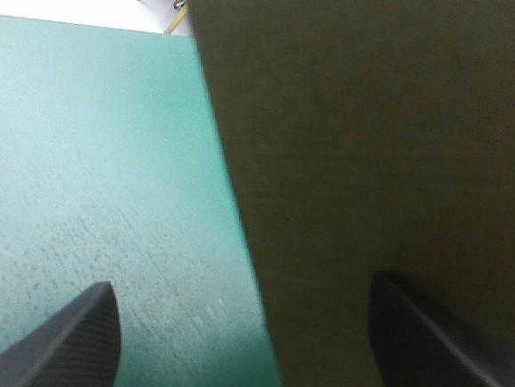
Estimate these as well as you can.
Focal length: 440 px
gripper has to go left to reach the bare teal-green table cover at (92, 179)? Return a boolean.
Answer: true
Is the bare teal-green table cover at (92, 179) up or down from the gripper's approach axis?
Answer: In the tool frame, the vertical direction toward the bare teal-green table cover at (92, 179) is down.
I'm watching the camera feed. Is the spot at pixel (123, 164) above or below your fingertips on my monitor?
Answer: In the camera image, the spot at pixel (123, 164) is above the fingertips.
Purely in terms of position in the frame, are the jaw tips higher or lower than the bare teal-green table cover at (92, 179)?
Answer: The jaw tips are lower in the frame.
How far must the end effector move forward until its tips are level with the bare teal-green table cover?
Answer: Measured along the approach axis, the fingertips are short of the bare teal-green table cover by 0.357 m.
